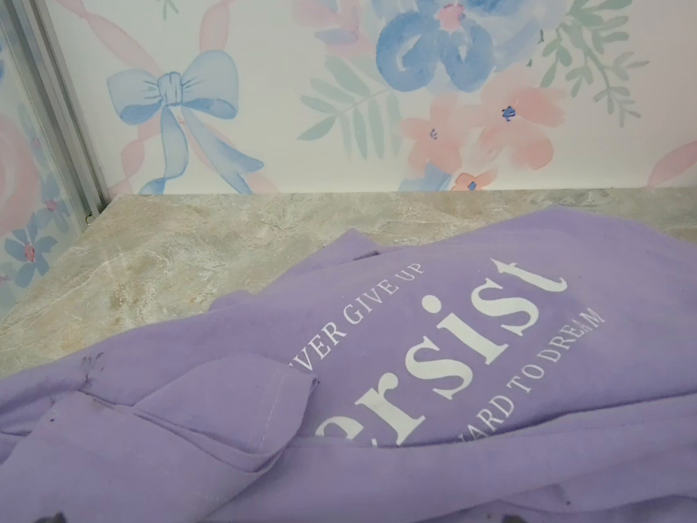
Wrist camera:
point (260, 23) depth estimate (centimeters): 41.0
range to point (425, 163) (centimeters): 47.6
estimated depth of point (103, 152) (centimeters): 47.4
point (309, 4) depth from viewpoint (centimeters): 40.3
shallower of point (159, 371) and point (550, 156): point (159, 371)
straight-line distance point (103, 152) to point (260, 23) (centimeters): 22.7
